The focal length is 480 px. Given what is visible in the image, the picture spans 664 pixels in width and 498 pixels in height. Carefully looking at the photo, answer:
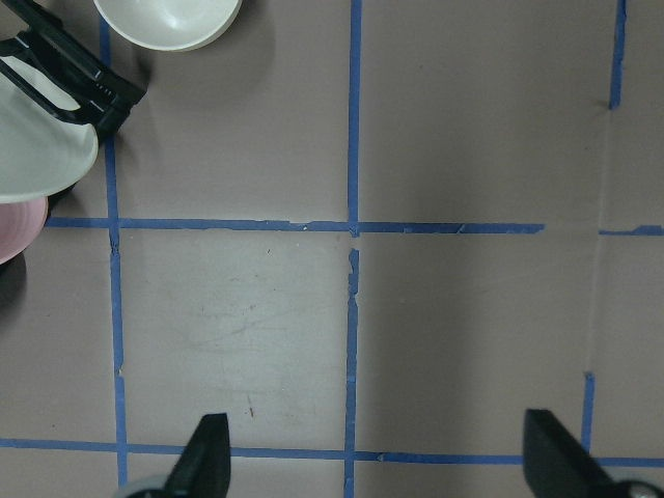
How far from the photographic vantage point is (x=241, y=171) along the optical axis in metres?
0.47

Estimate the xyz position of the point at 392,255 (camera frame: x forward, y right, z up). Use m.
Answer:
(0.476, 0.057, -0.005)

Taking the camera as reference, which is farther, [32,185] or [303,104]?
[303,104]

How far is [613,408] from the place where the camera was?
0.48 meters

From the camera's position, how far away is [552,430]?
0.426 ft

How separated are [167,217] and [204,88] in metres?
0.13

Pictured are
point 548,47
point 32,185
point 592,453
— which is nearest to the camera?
point 32,185

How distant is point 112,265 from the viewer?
1.600ft

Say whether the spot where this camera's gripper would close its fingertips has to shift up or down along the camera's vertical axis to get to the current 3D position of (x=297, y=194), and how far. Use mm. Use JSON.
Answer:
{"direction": "up", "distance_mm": 113}

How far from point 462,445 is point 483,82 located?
36.3cm

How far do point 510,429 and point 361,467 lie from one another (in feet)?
0.52

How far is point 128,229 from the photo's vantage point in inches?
19.01

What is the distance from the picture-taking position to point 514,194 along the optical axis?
0.46 metres

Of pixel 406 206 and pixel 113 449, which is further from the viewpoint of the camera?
pixel 113 449

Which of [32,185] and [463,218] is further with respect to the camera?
[463,218]

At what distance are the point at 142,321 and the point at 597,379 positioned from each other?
46.4 centimetres

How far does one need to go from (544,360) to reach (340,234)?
0.785ft

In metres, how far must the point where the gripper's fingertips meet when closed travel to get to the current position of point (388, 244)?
0.32

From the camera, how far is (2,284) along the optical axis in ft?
1.62

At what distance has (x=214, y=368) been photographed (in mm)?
497

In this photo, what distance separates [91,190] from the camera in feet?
1.57

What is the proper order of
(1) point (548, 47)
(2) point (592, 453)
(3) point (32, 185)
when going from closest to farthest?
1. (3) point (32, 185)
2. (1) point (548, 47)
3. (2) point (592, 453)

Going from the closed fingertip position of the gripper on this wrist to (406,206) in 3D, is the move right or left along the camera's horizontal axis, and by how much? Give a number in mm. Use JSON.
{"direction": "right", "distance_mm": 57}

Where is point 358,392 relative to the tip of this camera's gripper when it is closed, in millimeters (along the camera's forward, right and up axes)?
(335, 12, -88)

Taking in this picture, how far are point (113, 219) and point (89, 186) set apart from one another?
0.04m

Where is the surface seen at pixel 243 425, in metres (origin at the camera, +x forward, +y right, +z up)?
(0.504, -0.096, -0.183)

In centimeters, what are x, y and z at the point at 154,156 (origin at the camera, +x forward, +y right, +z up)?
(47.3, -17.7, 9.3)
